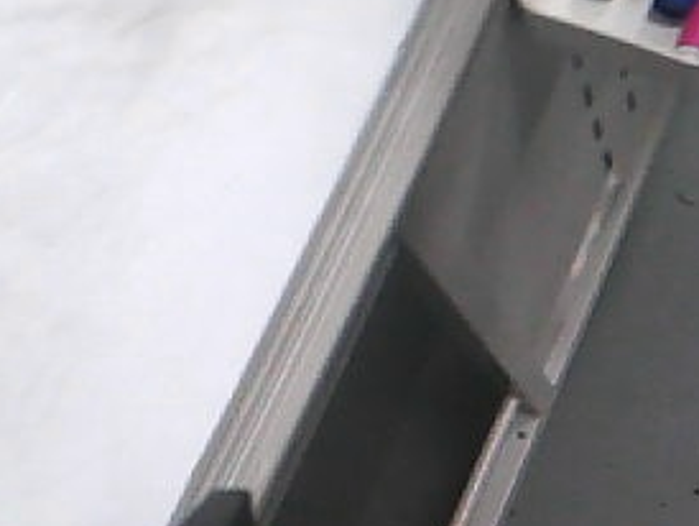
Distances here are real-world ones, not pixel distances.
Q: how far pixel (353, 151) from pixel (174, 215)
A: It's about 49 mm.
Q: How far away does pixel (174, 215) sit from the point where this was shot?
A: 298 mm or so.
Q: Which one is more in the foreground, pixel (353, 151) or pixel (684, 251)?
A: It's pixel (353, 151).
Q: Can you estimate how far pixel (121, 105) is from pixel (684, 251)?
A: It comes to 918 mm.
